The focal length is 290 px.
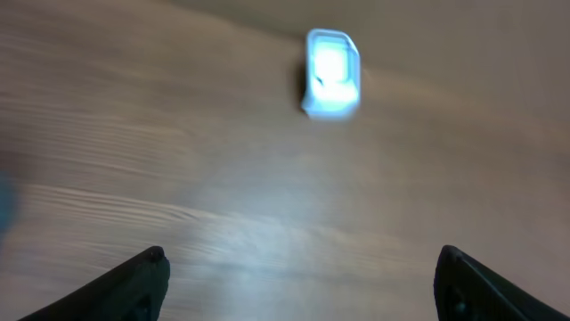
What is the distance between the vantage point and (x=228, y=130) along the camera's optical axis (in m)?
0.490

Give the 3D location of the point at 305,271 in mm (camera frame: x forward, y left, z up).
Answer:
(445, -31, -170)

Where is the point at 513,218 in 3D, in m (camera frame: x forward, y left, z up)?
(0.595, -0.473, -0.120)

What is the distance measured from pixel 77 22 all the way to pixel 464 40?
70.8 cm

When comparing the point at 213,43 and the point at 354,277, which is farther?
the point at 213,43

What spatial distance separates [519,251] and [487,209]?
98 mm

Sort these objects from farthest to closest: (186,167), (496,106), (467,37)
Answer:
1. (496,106)
2. (467,37)
3. (186,167)

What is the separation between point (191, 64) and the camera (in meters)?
0.515

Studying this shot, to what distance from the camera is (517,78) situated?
0.637m

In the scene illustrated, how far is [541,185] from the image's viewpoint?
2.136 feet

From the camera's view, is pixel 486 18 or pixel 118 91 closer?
pixel 118 91

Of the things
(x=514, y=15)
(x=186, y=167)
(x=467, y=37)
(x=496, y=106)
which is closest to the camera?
(x=186, y=167)

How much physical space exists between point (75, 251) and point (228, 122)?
0.282 m

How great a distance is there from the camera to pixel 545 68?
603mm

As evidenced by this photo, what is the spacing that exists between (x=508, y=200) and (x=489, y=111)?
221 mm

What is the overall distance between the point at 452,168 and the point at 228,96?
0.474 meters

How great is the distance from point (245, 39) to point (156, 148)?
0.906 feet

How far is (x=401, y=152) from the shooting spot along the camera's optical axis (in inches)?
22.61

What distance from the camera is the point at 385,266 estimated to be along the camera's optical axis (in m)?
0.483

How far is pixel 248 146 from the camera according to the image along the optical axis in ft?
1.609

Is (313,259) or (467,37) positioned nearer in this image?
(313,259)

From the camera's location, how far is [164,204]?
1.385 feet

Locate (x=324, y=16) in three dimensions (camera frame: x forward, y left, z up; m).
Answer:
(0.554, -0.075, 0.278)
